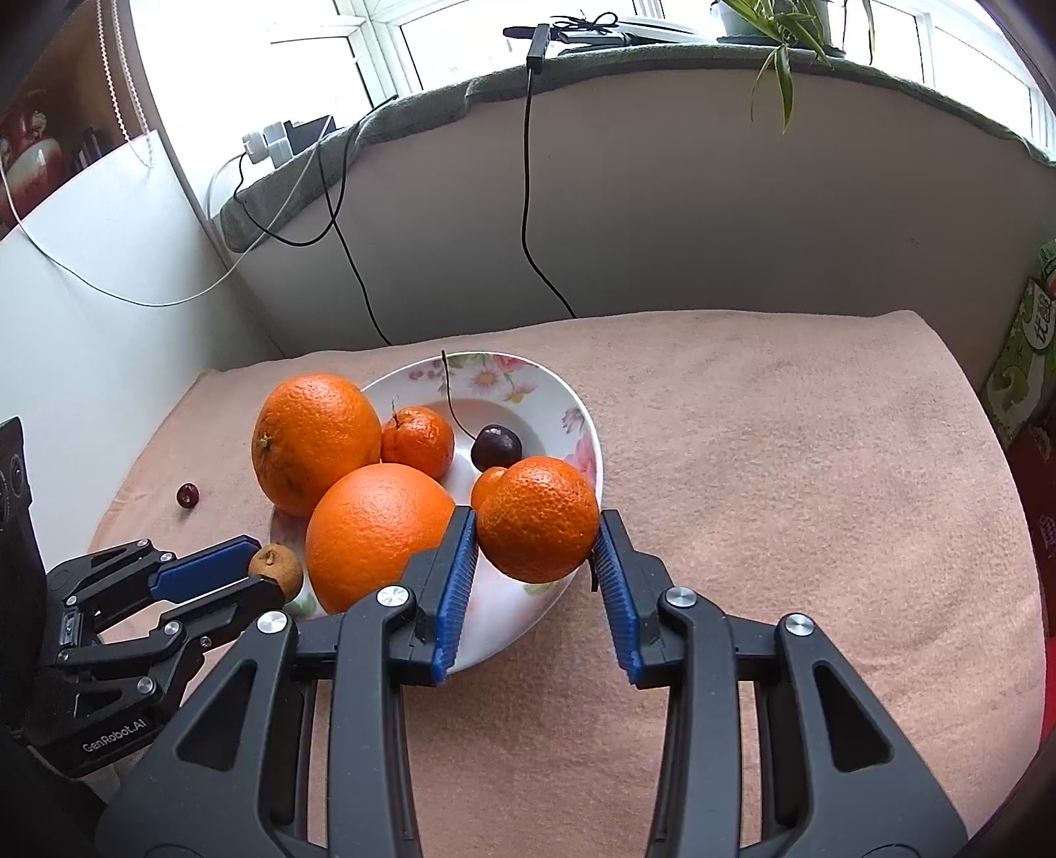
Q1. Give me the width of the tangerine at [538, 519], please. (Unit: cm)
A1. 3.4 cm.

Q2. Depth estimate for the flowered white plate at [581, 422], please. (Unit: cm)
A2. 17.5 cm.

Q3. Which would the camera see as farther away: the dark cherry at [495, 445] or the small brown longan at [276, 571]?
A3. The dark cherry.

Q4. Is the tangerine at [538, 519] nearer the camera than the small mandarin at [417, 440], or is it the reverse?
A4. The tangerine.

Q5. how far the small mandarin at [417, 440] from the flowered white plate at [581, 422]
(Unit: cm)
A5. 8.0 cm.

